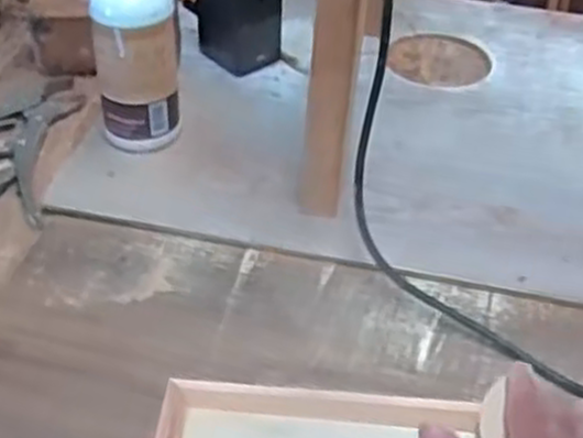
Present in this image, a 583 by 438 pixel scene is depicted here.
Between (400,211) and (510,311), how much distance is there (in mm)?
120

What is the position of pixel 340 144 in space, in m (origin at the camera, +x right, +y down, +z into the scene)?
(0.037, -0.057, 0.679)

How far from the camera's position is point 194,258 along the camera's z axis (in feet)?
2.336

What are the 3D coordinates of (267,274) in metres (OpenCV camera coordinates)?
(-0.019, 0.044, 0.699)

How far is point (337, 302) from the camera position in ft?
2.218

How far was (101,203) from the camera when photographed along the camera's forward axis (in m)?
0.759

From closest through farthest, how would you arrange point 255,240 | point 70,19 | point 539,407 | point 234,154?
point 539,407
point 255,240
point 234,154
point 70,19

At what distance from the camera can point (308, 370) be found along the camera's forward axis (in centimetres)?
62.9

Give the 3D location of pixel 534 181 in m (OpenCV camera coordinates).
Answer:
(0.212, -0.033, 0.780)

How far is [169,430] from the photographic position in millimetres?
567

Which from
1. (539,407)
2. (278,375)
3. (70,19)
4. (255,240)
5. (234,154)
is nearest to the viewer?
(539,407)

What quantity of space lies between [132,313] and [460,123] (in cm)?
37.0

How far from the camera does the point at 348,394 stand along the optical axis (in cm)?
58.9

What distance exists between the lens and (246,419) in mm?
574

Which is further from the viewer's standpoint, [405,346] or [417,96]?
[417,96]

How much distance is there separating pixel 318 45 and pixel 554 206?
10.38 inches

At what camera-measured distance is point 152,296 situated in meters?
0.678

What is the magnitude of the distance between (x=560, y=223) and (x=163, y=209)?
0.335 metres

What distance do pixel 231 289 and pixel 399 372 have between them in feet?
0.486

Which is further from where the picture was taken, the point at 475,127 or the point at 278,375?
the point at 475,127

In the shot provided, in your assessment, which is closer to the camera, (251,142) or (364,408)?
(364,408)

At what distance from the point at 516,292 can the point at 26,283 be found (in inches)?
15.00

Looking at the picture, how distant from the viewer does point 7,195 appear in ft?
2.502
